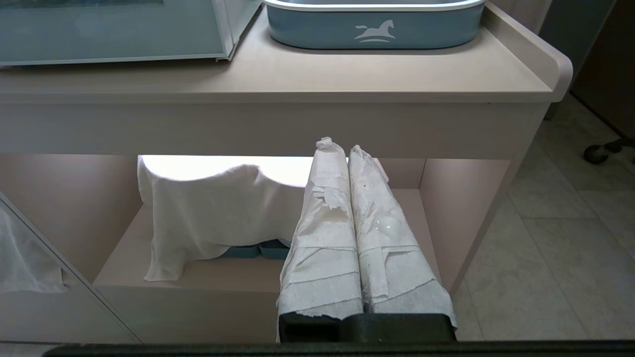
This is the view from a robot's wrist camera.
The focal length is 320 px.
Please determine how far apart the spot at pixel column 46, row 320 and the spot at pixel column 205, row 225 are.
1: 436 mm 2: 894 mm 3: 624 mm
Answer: 3
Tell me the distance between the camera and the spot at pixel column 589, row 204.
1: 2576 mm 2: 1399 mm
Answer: 2
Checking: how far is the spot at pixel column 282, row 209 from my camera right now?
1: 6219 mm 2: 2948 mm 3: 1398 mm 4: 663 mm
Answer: 4
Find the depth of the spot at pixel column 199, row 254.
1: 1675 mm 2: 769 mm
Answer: 2
